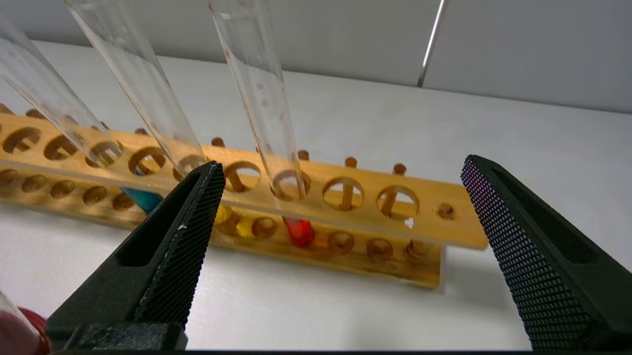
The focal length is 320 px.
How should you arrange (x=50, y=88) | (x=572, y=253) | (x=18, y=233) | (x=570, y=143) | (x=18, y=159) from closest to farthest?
(x=572, y=253)
(x=50, y=88)
(x=18, y=159)
(x=18, y=233)
(x=570, y=143)

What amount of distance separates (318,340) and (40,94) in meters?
0.207

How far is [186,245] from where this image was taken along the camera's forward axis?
90mm

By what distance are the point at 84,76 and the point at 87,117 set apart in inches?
10.99

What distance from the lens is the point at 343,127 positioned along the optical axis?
321 mm

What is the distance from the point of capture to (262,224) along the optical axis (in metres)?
0.251

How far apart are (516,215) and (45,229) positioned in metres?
0.334

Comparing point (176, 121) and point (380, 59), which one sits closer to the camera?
point (176, 121)

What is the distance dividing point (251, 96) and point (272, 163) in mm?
42

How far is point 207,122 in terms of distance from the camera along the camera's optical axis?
1.082ft

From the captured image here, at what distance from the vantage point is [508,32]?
285 millimetres

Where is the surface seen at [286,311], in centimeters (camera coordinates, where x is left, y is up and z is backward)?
(2.2, -9.2, -22.7)

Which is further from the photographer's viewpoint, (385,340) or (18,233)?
(18,233)

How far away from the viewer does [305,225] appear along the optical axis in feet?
0.717

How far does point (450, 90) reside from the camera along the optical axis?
348 millimetres

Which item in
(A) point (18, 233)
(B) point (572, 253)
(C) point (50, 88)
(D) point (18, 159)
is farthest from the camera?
(A) point (18, 233)

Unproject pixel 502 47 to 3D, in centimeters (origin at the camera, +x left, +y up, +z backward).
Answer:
(-17.1, 12.5, -29.7)

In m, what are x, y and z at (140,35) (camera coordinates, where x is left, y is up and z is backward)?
(0.065, 0.054, -0.116)

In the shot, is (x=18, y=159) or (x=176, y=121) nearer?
(x=176, y=121)

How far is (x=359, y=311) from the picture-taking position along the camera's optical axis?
0.226 metres

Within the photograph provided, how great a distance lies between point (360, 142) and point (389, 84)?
9.2cm

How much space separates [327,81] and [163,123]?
0.245 meters

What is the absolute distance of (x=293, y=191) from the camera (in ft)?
0.569
